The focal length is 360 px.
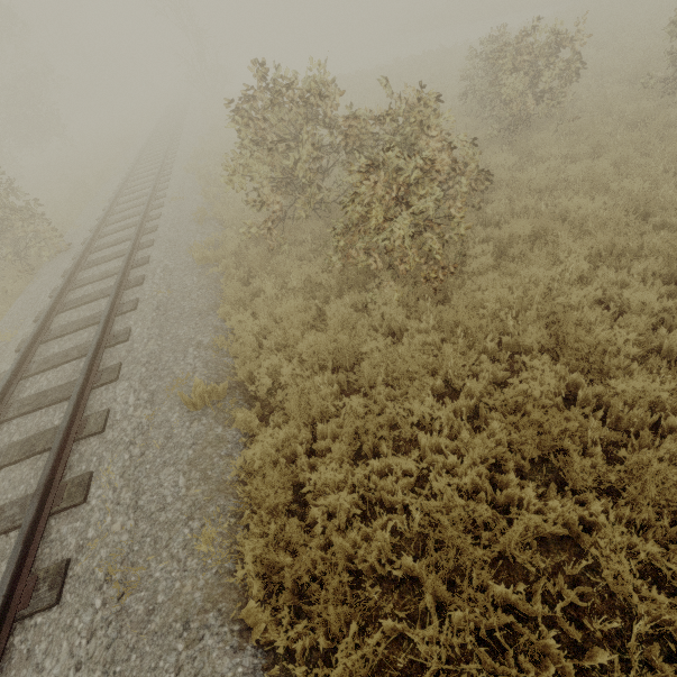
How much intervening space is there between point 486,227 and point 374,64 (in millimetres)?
29513

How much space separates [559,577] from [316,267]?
5.73m

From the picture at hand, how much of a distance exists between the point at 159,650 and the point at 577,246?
739cm

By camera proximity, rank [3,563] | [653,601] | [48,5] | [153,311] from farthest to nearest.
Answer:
[48,5], [153,311], [3,563], [653,601]

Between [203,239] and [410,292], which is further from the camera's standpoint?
[203,239]

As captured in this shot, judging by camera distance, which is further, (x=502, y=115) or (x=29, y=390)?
(x=502, y=115)

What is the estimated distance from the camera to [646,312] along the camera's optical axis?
15.9 feet

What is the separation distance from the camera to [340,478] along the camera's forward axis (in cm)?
412

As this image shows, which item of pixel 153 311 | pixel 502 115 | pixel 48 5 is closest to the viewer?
pixel 153 311

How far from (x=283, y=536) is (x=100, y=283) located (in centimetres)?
776

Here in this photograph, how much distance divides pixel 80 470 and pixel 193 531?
1.95 m

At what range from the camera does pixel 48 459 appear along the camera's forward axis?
4.56 m

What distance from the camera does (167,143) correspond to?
1909cm

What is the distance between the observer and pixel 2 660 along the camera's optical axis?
323 cm

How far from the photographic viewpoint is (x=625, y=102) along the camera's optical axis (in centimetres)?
943

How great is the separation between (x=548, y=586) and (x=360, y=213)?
5508 mm

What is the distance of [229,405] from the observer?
5305 millimetres

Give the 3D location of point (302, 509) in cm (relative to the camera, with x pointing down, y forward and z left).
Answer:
(204, 429, 43)

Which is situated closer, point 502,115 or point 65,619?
point 65,619

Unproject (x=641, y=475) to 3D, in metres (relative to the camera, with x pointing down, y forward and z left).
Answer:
(1.33, 3.49, -2.94)

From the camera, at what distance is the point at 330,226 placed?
8.55 metres

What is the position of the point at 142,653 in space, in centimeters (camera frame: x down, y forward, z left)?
(277, 315, 173)

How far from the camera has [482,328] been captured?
5.07 metres
